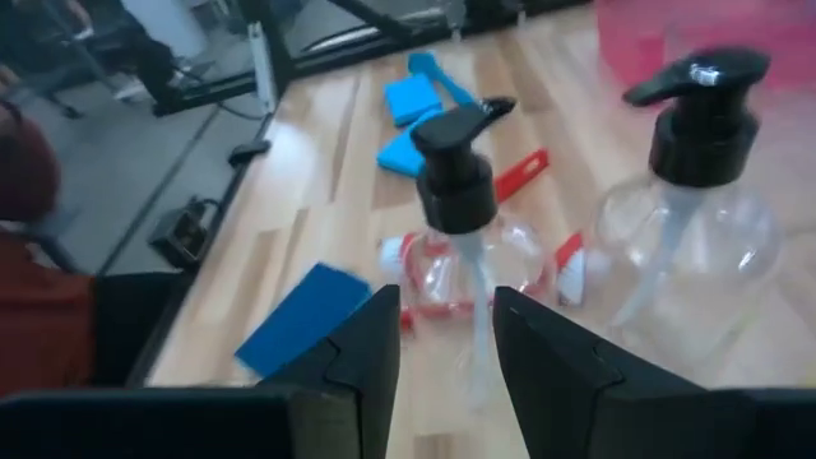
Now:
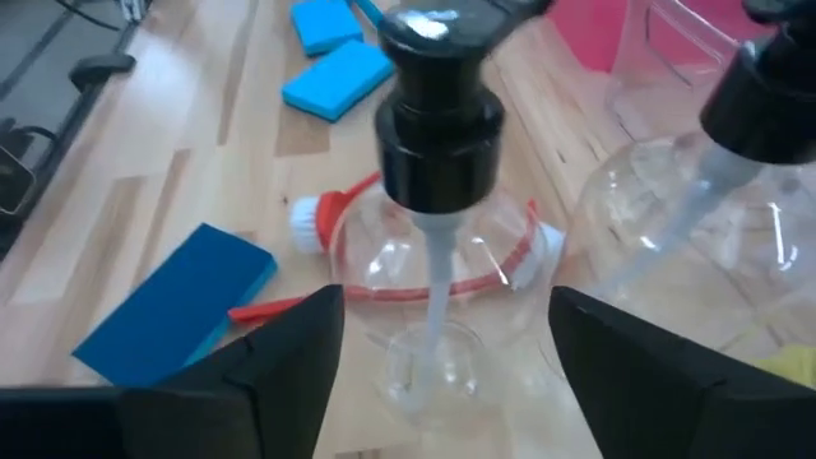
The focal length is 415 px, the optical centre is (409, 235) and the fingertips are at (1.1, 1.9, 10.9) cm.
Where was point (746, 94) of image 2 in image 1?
[667, 147]
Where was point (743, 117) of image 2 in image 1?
[671, 162]
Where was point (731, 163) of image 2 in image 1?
[679, 195]
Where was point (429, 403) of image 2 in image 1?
[488, 396]
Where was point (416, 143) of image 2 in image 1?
[441, 193]
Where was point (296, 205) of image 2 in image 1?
[386, 245]
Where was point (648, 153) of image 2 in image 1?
[627, 191]
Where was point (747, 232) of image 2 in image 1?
[712, 242]
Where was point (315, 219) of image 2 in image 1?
[400, 254]
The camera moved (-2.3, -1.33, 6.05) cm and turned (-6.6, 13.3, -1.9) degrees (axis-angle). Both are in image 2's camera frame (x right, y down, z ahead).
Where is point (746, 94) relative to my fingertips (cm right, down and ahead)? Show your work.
Same point in image 1: (667, 147)
Lens distortion: small
Without the rotation = (667, 147) rotated by (6.6, -13.3, 1.9) degrees = (557, 114)
Parallax in x = 557 - 746 = -189 px
Pixels from centre = 557 - 409 = 148 px
Depth = (focal length * move right - pixels from centre * move ahead) / parallax = (415 * (-2.3) - 148 * 6.05) / (-189) = (-954.5 - 895.4) / (-189) = -1849.9 / (-189) = 9.8 cm
Right of the camera = (x - centre x) * depth / focal length = (746 - 409) * 9.8 / 415 = 8.0 cm
Down from the camera = (y - centre y) * depth / focal length = (94 - 235) * 9.8 / 415 = -3.3 cm
Offset = (right, down, depth) - fingertips = (8.0, -3.3, 9.8) - (1.1, 1.9, 10.9) = (6.9, -5.2, -1.1) cm
Between the fingers? no
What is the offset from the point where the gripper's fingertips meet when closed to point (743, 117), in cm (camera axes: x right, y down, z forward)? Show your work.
Same point in image 1: (671, 162)
Lens distortion: small
Without the rotation = (671, 162) rotated by (6.6, -13.3, 1.9) degrees = (559, 129)
Parallax in x = 559 - 743 = -184 px
Pixels from centre = 559 - 409 = 150 px
Depth = (focal length * move right - pixels from centre * move ahead) / parallax = (415 * (-2.3) - 150 * 6.05) / (-184) = (-954.5 - 907.5) / (-184) = -1862 / (-184) = 10.1 cm
Right of the camera = (x - centre x) * depth / focal length = (743 - 409) * 10.1 / 415 = 8.1 cm
Down from the camera = (y - centre y) * depth / focal length = (117 - 235) * 10.1 / 415 = -2.9 cm
Offset = (right, down, depth) - fingertips = (8.1, -2.9, 10.1) - (1.1, 1.9, 10.9) = (7.0, -4.8, -0.8) cm
Between the fingers? no
